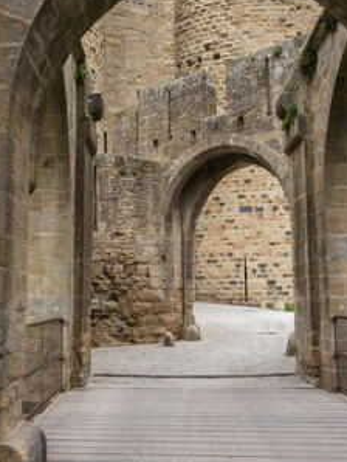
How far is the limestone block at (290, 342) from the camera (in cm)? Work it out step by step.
Endpoints: (293, 332), (289, 356)
True span ≈ 39.3 cm
Span in pixels = √((293 − 289)² + (356 − 332)²) = 24 px
Focal length ≈ 560 px
Depth = focal length × true span / span in pixels = 560 × 39.3 / 24 = 917.0 cm
